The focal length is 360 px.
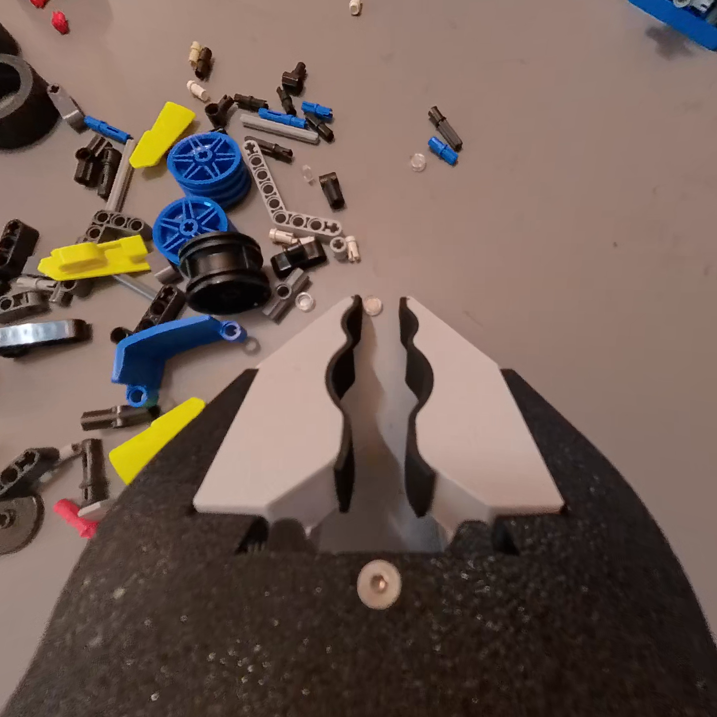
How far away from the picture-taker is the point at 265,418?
8.4 centimetres

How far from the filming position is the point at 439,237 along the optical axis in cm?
15.7

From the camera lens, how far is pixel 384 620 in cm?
4.9

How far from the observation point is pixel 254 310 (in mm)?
157

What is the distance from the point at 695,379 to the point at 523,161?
0.394ft

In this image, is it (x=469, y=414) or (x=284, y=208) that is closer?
(x=469, y=414)

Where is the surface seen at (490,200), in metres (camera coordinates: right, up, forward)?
(0.061, 0.073, 0.158)

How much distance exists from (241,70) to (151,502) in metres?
0.210

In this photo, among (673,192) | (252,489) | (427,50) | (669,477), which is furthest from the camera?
(427,50)

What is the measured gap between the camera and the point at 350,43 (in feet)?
0.592

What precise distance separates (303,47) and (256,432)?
0.207 metres

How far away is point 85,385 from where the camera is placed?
0.155m

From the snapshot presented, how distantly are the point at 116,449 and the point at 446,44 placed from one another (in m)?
0.244

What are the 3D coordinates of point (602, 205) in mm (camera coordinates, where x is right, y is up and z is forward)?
(112, 70, 153)

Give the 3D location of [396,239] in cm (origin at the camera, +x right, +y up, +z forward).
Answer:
(1.8, 5.4, 15.8)

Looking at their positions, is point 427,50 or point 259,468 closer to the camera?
point 259,468

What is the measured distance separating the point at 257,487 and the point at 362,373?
0.273 ft

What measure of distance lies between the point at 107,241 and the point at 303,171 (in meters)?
0.092

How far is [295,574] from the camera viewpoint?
0.053 m

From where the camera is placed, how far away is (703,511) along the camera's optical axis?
12.8 centimetres

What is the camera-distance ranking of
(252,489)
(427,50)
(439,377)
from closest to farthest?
(252,489), (439,377), (427,50)

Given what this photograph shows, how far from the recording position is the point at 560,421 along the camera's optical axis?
7.9cm

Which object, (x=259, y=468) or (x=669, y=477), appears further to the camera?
(x=669, y=477)
